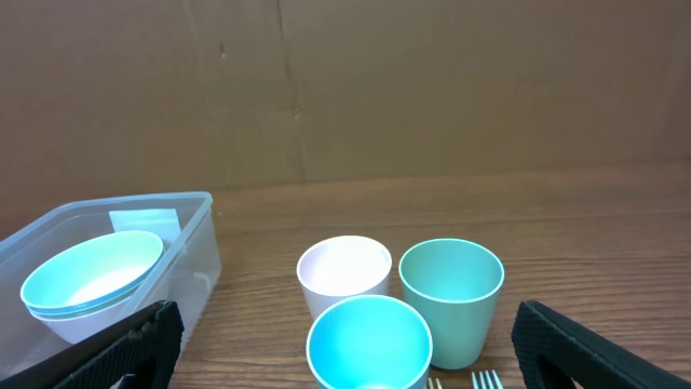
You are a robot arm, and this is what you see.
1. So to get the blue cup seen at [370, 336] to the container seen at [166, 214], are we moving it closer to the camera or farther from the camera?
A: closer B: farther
B
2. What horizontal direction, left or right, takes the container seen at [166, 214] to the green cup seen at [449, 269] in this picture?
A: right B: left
A
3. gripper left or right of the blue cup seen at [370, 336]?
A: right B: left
B
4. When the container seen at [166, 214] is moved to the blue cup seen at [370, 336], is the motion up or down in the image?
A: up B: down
B
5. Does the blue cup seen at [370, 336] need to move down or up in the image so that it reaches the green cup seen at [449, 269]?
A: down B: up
B
